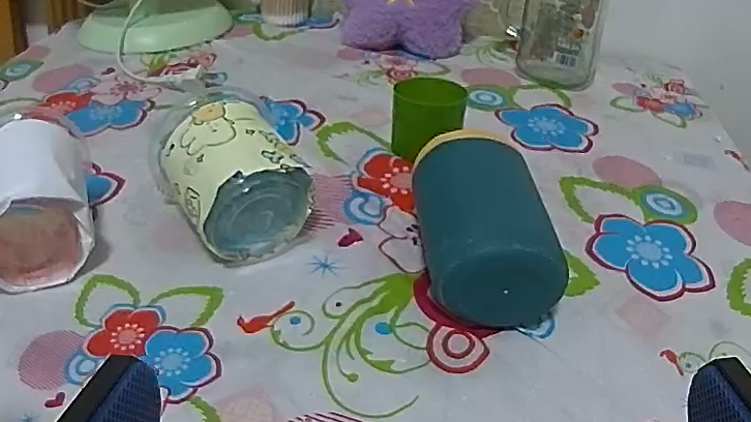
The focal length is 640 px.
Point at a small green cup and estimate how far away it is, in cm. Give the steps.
Pixel: (429, 107)
Endpoints: (393, 118), (463, 122)
Size in the image = √((463 - 393)² + (122 - 118)²) = 70 px
Real size ≈ 4.8 cm
Distance = focal length × real size / size in the image = 640 × 4.8 / 70 = 43.9 cm
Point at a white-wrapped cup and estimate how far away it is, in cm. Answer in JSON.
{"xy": [33, 218], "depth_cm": 26.6}
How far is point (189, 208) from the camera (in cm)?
30.5
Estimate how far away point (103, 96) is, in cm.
48.9
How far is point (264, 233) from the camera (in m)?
0.323
